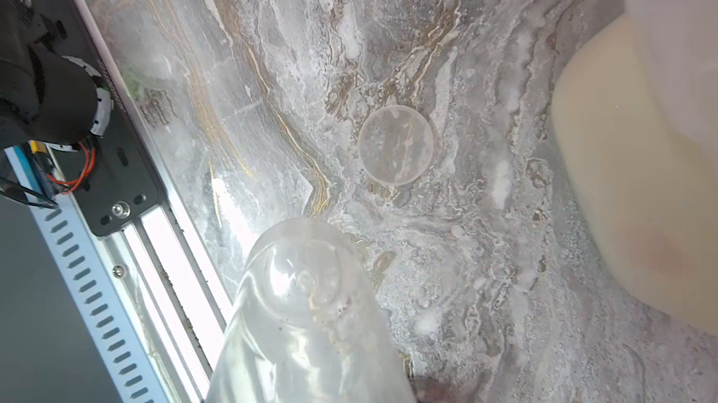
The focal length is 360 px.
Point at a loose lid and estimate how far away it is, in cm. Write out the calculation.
Position in the image: (396, 146)
Edge pixels: (379, 109), (413, 181)
Size in pixels = √((413 − 379)² + (181 − 109)²) = 80 px
Actual size ≈ 5.8 cm
Depth = focal length × actual size ÷ size in pixels = 360 × 5.8 ÷ 80 = 26.1 cm
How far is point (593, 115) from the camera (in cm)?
20.3
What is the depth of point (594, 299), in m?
0.260
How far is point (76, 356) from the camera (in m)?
0.322
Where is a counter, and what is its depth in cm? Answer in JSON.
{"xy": [486, 49], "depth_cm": 25.9}
